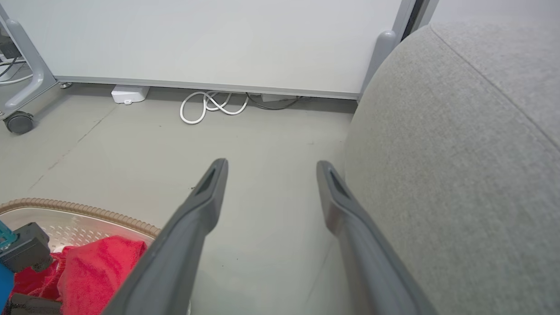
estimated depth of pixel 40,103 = 66.6 cm
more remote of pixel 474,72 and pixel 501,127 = Pixel 474,72
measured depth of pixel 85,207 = 26.5 cm
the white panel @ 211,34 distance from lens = 52.9 cm
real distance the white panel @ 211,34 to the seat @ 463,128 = 55.5 cm
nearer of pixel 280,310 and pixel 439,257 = Pixel 439,257
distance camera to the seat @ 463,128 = 14.5 cm
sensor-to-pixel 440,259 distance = 13.0 cm
